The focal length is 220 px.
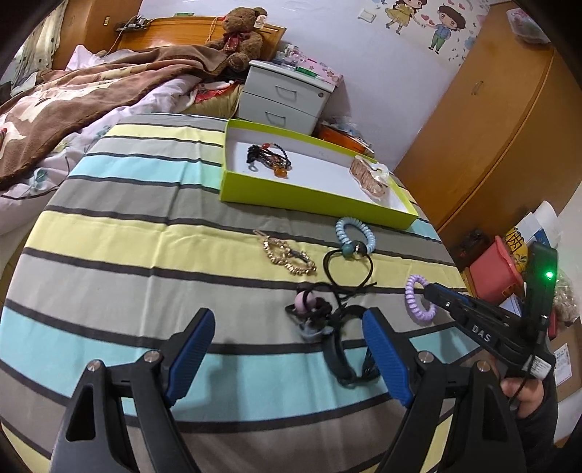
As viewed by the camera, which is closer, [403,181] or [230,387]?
[230,387]

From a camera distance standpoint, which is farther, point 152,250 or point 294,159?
point 294,159

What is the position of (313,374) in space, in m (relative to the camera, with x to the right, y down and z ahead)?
(0.018, 0.087, 0.138)

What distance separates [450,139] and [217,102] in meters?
1.093

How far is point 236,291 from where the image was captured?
0.523 feet

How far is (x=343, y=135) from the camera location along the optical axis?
1146 mm

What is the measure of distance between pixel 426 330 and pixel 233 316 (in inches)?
8.02

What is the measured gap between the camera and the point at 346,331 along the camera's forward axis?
17.0cm

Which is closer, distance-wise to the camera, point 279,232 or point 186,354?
point 186,354

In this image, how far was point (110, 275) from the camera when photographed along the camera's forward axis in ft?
0.408

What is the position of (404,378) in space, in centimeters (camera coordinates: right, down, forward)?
(4.3, 4.8, 6.5)

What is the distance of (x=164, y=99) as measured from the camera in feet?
1.526

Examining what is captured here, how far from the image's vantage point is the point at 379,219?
0.278 meters

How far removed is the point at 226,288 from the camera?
0.158 meters

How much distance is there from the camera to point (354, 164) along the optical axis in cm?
34.9

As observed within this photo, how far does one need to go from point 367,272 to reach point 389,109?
141.1 cm

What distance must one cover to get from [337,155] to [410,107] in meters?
1.253

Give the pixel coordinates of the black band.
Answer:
(338,349)
